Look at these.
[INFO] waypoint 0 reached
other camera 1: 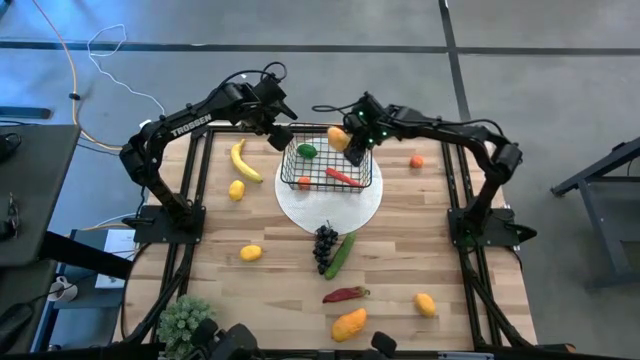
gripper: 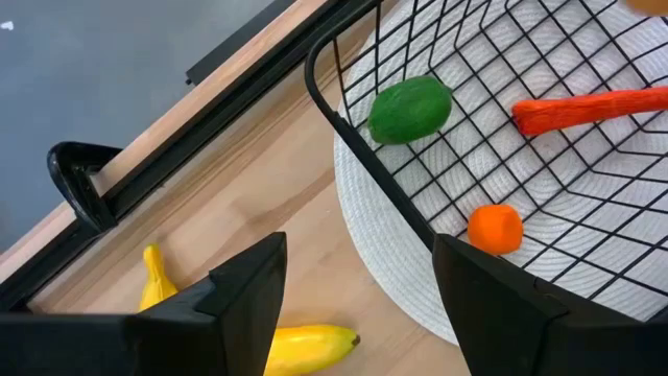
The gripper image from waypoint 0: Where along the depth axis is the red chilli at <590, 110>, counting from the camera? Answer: Its depth is about 25.8 centimeters.
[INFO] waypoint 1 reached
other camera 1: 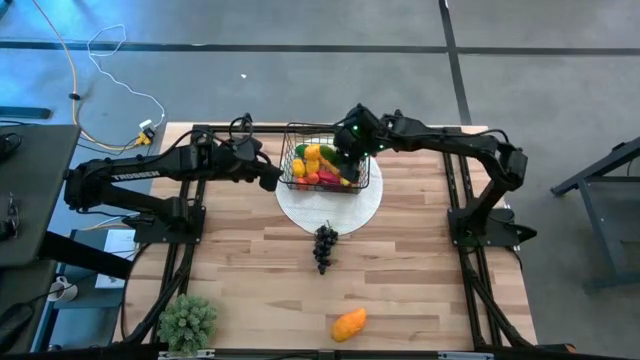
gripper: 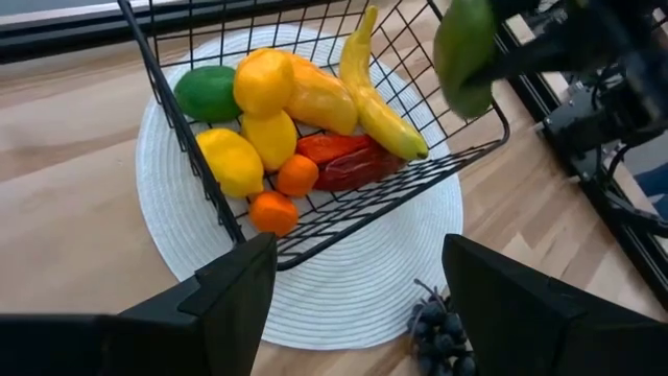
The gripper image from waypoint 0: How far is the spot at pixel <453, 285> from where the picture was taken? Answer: About 9.3 centimeters.
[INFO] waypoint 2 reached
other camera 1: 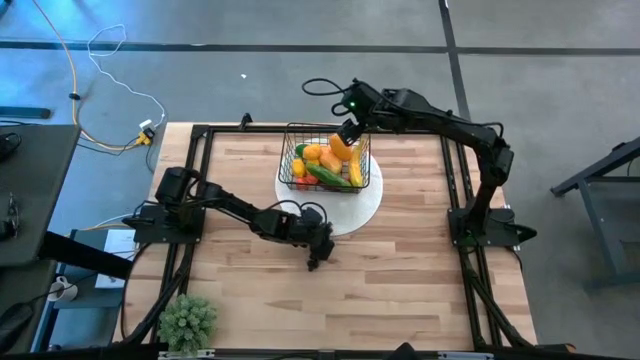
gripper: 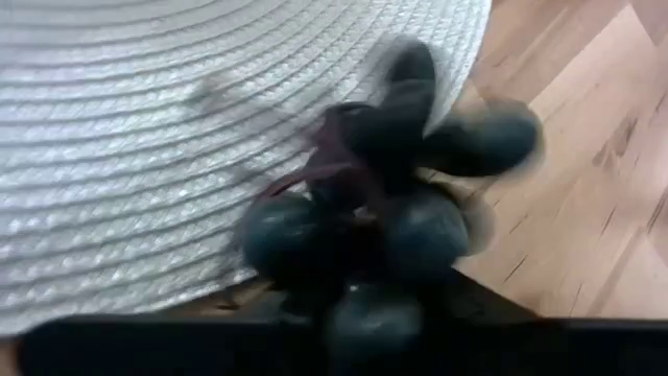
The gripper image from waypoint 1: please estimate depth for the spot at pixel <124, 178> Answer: Approximately 28.4 centimeters.
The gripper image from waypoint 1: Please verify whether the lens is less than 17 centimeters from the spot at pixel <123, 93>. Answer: no
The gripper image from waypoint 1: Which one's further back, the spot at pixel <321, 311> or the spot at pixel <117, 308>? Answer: My answer is the spot at pixel <321, 311>.
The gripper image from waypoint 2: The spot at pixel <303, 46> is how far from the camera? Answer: Somewhere near 11.4 centimeters.
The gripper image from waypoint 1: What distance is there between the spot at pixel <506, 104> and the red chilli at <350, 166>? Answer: It's about 36.6 centimeters.
